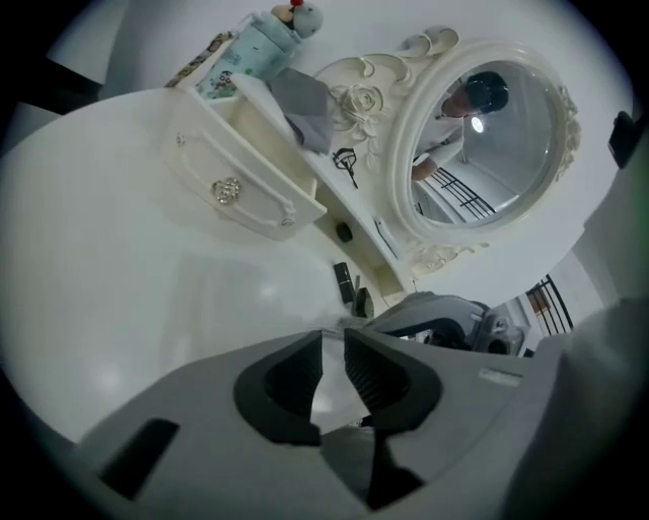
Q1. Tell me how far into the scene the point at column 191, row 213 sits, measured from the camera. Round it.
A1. approximately 11 cm

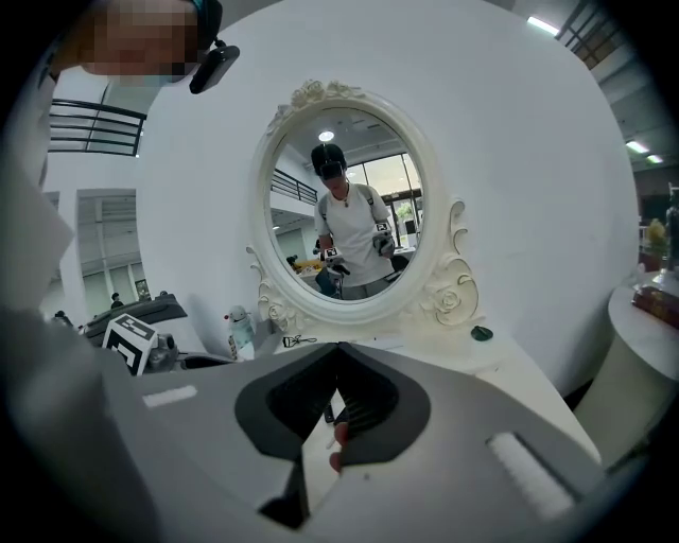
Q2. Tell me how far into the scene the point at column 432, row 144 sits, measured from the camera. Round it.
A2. approximately 29 cm

